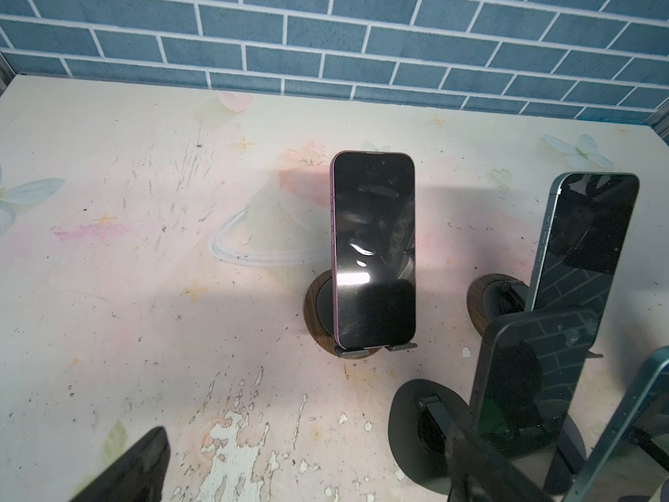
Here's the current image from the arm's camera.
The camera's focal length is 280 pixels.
farther object (the surface at column 245, row 76 | the surface at column 187, row 408): The surface at column 245, row 76.
lens-to-surface at column 122, row 271 distance: 27.2 cm.
the surface at column 350, row 471 z distance from camera: 22.4 cm.
the surface at column 10, row 33 depth from viewpoint: 38.9 cm.
